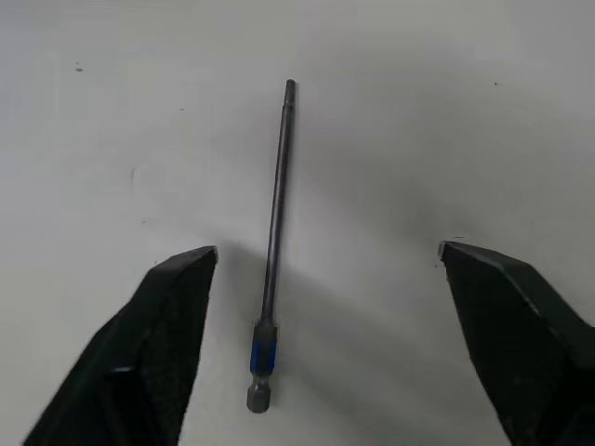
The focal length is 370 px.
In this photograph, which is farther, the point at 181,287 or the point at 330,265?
the point at 330,265

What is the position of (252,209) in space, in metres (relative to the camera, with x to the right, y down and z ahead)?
(-0.012, -0.004, 0.113)

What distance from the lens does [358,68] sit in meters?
0.12

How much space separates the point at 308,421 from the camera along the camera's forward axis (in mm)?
106

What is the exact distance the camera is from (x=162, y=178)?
11.6 centimetres

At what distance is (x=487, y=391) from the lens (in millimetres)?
76

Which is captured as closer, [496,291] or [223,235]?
[496,291]

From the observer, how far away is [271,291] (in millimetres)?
108

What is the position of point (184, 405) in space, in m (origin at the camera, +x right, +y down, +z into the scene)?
(-0.022, 0.038, 0.076)

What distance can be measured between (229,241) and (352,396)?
5.8cm

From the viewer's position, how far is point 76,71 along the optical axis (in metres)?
0.12

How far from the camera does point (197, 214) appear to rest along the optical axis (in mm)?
114

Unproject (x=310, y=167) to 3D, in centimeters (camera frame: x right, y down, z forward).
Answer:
(0.6, -1.7, 11.4)

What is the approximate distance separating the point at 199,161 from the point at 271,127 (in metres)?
0.03

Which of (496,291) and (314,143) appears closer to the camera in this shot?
(496,291)

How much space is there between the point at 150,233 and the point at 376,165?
0.242 feet

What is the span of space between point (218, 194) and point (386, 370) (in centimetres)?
7.2

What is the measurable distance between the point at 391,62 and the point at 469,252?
6.6 cm

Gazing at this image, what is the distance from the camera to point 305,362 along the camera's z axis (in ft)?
0.35

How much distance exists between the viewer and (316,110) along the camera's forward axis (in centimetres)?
11.6

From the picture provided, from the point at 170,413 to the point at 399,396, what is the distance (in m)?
0.07
